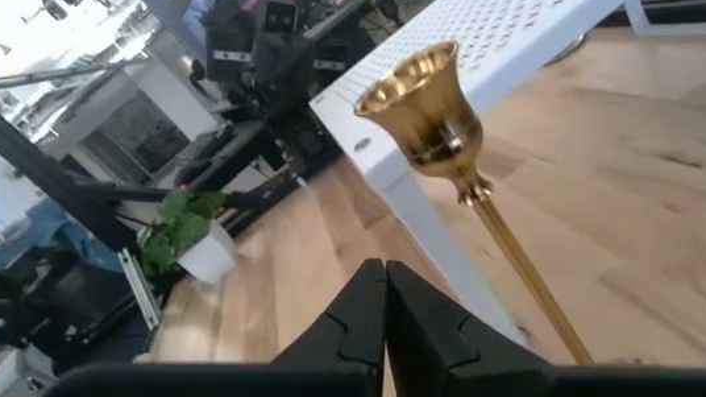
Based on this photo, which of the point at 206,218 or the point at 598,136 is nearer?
the point at 598,136

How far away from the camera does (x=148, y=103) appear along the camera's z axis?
3729 mm

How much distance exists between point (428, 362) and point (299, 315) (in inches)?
15.25

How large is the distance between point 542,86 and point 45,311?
0.914 m

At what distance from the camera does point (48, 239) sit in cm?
160.4

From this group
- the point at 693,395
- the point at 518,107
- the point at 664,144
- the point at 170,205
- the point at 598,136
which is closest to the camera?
the point at 693,395

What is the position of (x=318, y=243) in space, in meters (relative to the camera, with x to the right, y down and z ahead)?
(-0.044, 0.056, 0.540)

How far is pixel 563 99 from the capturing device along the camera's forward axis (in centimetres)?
44.4

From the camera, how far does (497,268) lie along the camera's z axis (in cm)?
32.2

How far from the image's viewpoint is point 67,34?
10.962 feet

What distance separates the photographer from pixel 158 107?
148.75 inches

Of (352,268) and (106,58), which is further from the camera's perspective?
(106,58)

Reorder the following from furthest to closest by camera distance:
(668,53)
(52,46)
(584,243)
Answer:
(52,46) → (668,53) → (584,243)

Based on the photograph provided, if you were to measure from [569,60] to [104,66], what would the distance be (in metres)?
3.928

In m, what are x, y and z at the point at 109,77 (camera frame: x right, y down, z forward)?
(-2.042, -1.018, 3.557)

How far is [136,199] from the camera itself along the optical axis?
2.360 feet

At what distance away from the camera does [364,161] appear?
201 millimetres

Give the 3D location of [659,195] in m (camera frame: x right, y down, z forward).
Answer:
(0.200, -0.002, 0.282)

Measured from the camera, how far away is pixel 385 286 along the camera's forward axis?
0.088m

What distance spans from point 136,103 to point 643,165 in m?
4.047

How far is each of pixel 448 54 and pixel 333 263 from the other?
379 millimetres

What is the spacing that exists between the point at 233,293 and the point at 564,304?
43.7 cm
